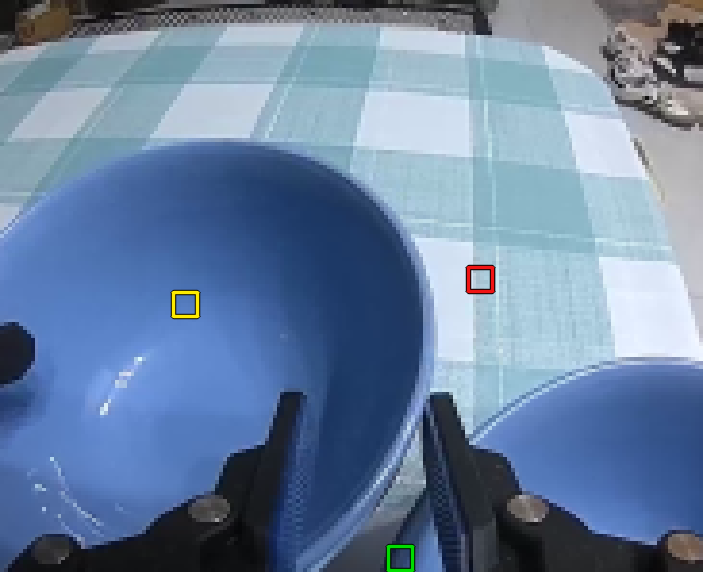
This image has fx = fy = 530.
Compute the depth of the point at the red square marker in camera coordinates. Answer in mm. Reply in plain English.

The point at the red square marker sits 287 millimetres from the camera.

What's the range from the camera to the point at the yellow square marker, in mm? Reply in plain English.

Seen from the camera, the point at the yellow square marker lies at a depth of 218 millimetres.

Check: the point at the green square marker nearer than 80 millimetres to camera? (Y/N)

N

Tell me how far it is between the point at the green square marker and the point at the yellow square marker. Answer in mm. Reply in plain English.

Measured point to point, the point at the green square marker and the point at the yellow square marker are 142 millimetres apart.

